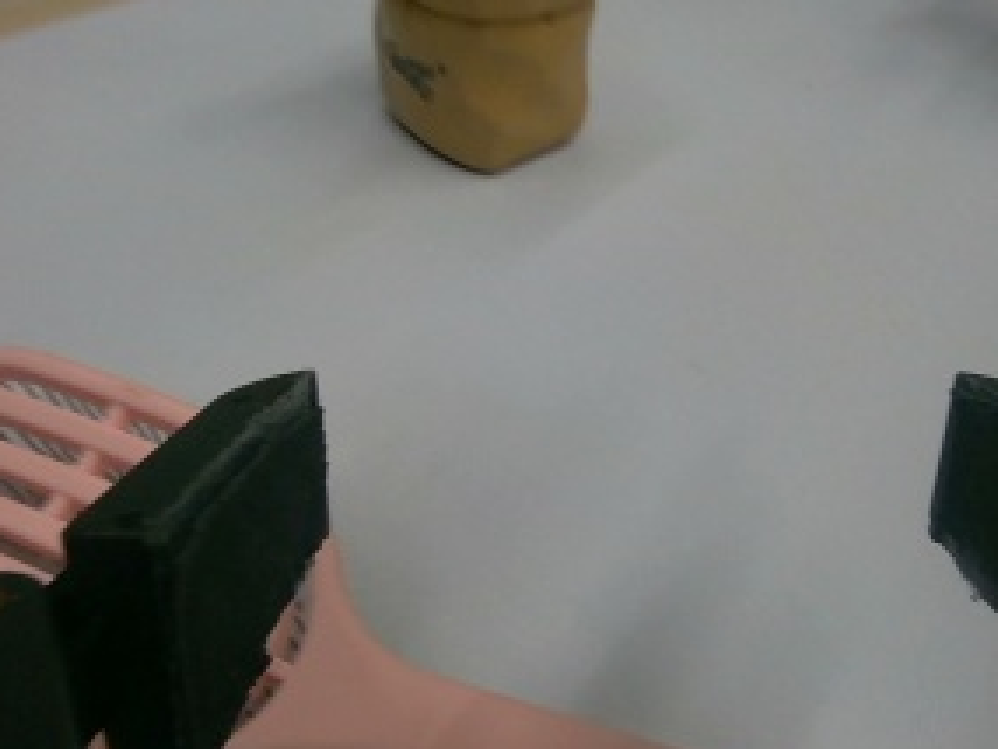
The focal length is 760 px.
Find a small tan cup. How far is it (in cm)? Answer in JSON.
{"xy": [484, 5], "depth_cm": 23.9}
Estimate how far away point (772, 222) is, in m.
0.282
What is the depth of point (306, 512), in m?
0.089
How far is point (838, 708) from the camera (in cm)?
16.6
